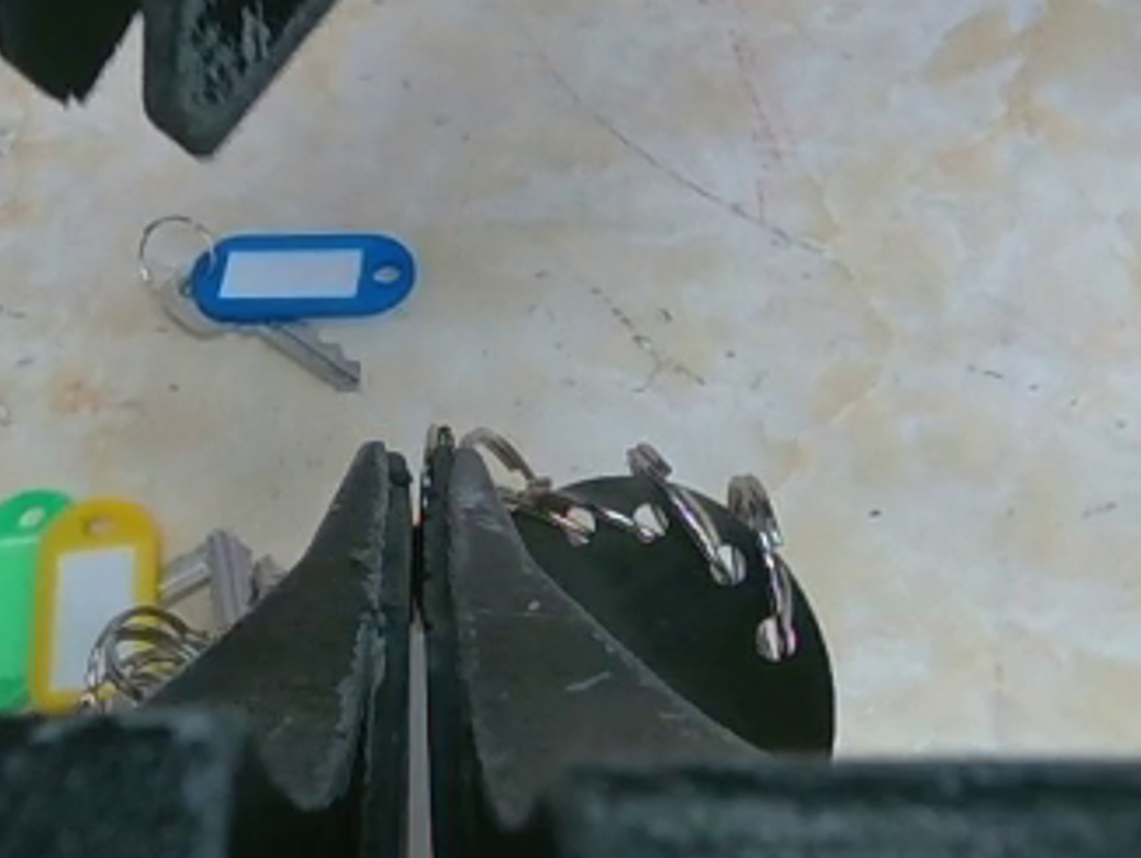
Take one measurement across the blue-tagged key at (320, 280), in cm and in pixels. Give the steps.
Actual size ~ 4.8 cm
Edge pixels: (190, 280), (411, 280)
Size in the image = 411 - 190 = 221 px
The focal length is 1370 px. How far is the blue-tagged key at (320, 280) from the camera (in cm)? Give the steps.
Distance from the camera = focal length * actual size / size in the image = 1370 * 4.8 / 221 = 29.8 cm
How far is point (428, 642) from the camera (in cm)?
9.6
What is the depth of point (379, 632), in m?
0.10
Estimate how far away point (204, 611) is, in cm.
24.8
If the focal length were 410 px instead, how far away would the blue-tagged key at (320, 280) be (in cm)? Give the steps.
Distance from the camera = focal length * actual size / size in the image = 410 * 4.8 / 221 = 8.9 cm
